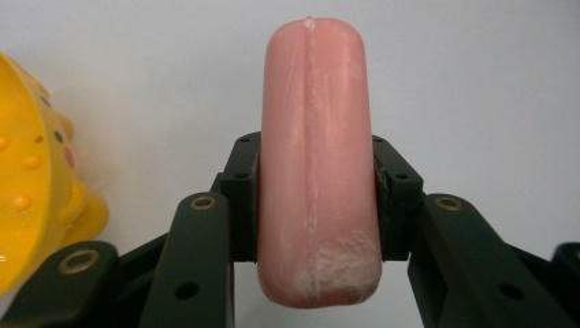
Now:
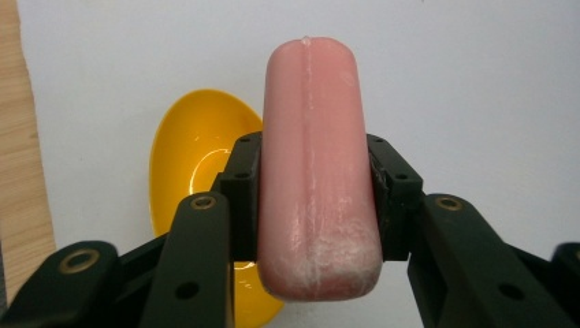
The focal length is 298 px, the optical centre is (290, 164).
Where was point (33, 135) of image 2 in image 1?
out of view
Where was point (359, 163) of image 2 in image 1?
moved
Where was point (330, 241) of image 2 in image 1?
moved
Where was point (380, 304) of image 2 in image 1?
hidden
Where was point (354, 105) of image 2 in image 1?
moved
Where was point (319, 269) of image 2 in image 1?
moved
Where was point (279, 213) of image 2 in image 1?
moved
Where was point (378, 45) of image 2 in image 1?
out of view
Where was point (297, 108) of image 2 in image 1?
moved
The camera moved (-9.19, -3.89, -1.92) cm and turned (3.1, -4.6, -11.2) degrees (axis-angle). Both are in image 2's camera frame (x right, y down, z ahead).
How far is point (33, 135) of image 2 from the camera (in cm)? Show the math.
In image 1: out of view, so can't triangulate
Depth by eye: about 21.4 cm
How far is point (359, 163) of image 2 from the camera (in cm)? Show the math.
In image 1: it moved, so can't triangulate
Depth by eye: about 8.6 cm
